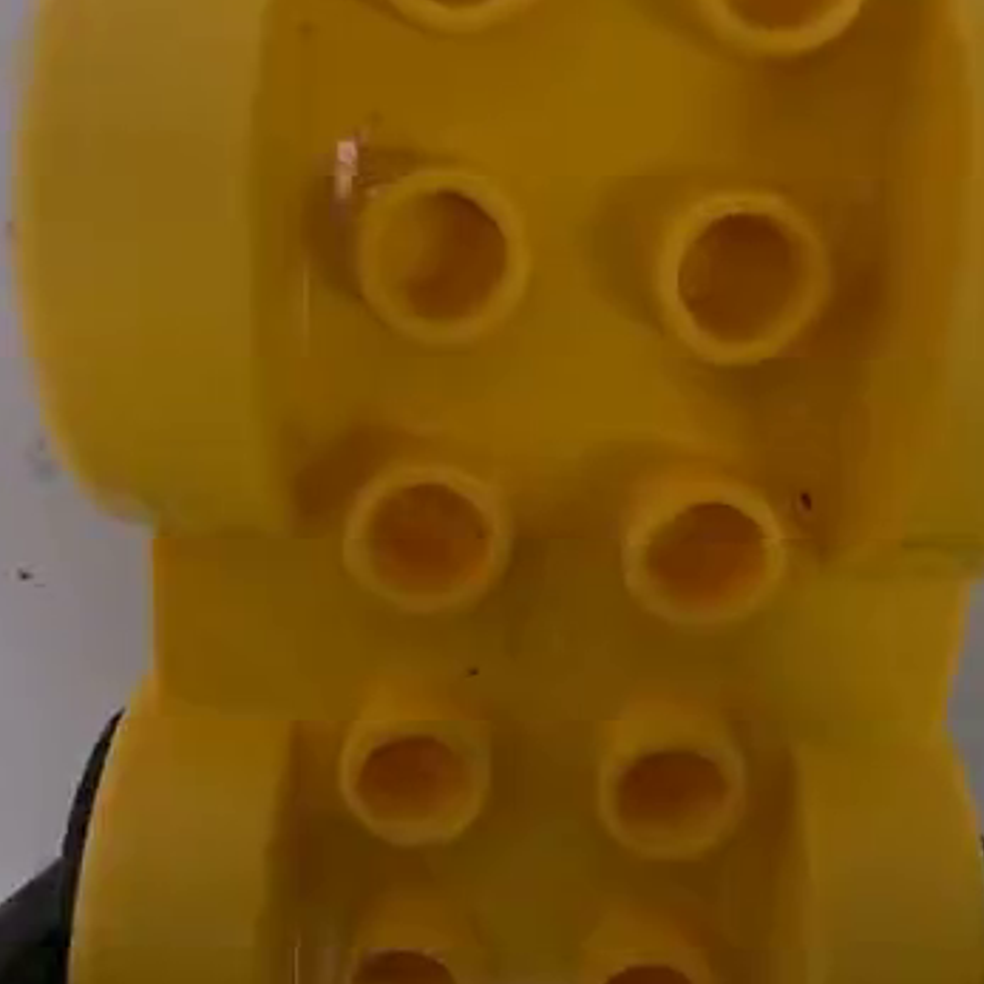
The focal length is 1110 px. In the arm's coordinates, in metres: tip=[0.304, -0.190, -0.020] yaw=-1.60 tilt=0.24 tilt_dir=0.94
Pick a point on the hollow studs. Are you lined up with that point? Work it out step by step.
Hollow studs: at (446, 256)
Where the gripper would land: (517, 860)
Error right in the image ≈ -0.001 m
Error up in the image ≈ 0.053 m
Image right, in the arm's axes = (cos(yaw), sin(yaw)) = (cos(-1.60), sin(-1.60)) = (-0.029, -1.000)
Image up, in the arm's axes = (-sin(yaw), cos(yaw)) = (1.000, -0.029)
Move = error right × image right + error up × image up = -0.001 × (-0.029, -1.000) + 0.053 × (1.000, -0.029) = (0.053, -0.001) m
Goal = tip + move = (0.304, -0.190) + (0.053, -0.001) = (0.357, -0.191) m
Length of the move = √(0.053² + (-0.001)²) = 0.053 m
Lined up (within 0.02 m)? 0.053 ≥ 0.02, so no
